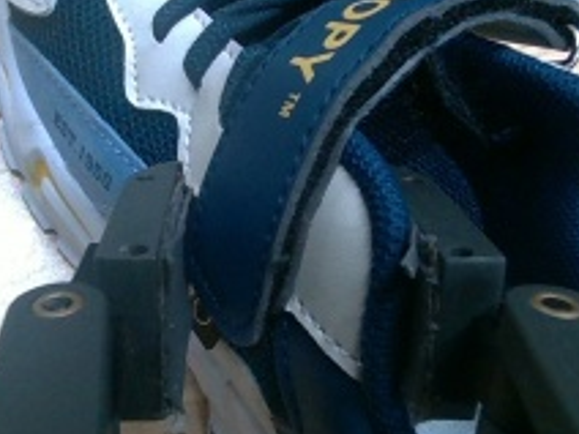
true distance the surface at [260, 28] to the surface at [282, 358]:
65 mm
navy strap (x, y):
[342, 58]
